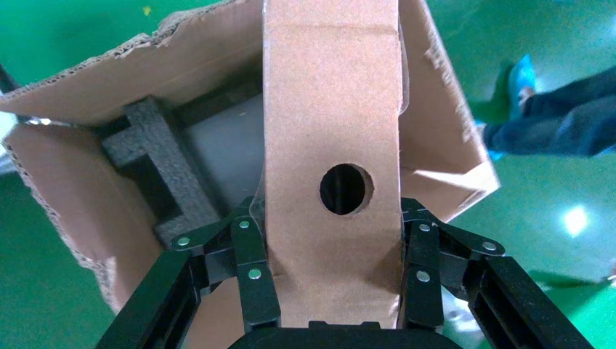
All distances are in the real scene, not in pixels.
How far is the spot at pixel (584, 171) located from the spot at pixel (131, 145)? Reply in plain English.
The distance from the spot at pixel (584, 171) to the spot at pixel (131, 145) is 167.1 centimetres.
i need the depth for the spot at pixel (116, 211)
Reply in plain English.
Relative to the camera, the spot at pixel (116, 211) sits at a depth of 40.1 centimetres.
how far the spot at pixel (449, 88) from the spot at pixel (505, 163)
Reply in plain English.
The vector from the spot at pixel (449, 88) to the spot at pixel (505, 163) has a length of 115.1 centimetres.
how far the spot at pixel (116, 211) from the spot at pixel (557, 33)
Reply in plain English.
Measured in 3D, the distance from the spot at pixel (116, 211) to the spot at pixel (557, 33) is 161.1 centimetres.
